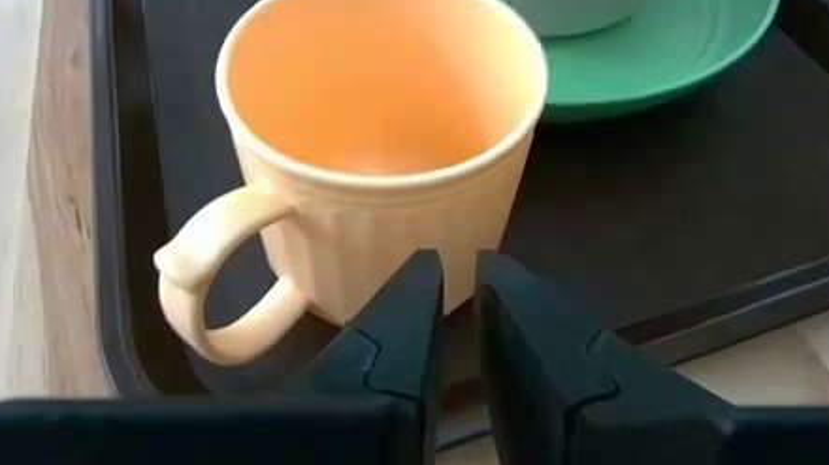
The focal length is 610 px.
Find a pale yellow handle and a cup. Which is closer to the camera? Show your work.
Pale yellow handle: pixel (243, 209), depth ≈ 14.6 cm
Cup: pixel (381, 68), depth ≈ 20.7 cm
Comparison: 14.6 < 20.7
Answer: pale yellow handle
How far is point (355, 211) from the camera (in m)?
0.145
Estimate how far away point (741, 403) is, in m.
0.200
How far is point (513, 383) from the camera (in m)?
0.083
